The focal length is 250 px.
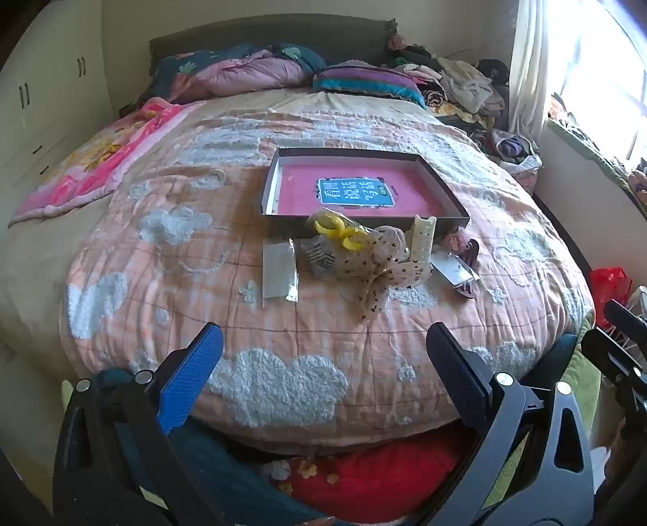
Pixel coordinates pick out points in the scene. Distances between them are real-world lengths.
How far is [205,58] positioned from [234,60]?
170mm

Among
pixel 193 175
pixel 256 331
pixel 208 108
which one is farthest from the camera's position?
pixel 208 108

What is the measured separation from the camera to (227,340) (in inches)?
9.39

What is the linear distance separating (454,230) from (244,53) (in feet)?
4.84

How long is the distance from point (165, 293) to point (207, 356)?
0.754ft

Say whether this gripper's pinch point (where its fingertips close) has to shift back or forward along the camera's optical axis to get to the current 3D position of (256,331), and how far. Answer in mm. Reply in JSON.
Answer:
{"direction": "forward", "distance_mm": 117}

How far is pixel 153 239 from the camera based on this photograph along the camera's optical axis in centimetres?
31.8

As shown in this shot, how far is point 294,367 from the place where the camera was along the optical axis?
23.1 centimetres

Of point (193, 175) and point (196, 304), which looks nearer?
point (196, 304)

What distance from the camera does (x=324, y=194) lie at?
1.312 feet

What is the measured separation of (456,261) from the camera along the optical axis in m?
0.31

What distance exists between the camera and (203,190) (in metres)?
0.41

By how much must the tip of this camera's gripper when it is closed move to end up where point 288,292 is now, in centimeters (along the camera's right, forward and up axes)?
(-3.7, 14.0, -0.4)

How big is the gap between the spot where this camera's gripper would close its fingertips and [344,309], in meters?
0.14

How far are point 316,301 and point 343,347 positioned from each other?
6.0 cm

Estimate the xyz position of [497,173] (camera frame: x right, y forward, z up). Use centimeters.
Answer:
(50.2, 55.6, 24.0)

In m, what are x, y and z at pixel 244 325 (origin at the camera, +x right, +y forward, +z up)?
(-0.084, 0.250, -0.072)

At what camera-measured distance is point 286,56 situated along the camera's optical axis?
40.97 inches

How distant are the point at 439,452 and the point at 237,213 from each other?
47.2 cm

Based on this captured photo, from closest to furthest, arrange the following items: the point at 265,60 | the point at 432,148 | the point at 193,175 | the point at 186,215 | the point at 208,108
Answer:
the point at 186,215 < the point at 193,175 < the point at 432,148 < the point at 208,108 < the point at 265,60

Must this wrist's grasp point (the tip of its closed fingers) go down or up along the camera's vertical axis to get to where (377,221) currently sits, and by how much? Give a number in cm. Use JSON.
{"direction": "up", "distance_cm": 8.1}

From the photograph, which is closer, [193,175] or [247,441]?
[247,441]

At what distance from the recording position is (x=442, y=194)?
0.40 metres

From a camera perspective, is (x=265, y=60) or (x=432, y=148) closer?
(x=432, y=148)

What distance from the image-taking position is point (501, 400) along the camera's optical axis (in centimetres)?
5.2

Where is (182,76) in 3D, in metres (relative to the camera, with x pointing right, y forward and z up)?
(-0.742, 0.902, 0.959)

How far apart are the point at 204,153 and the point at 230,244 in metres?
0.36
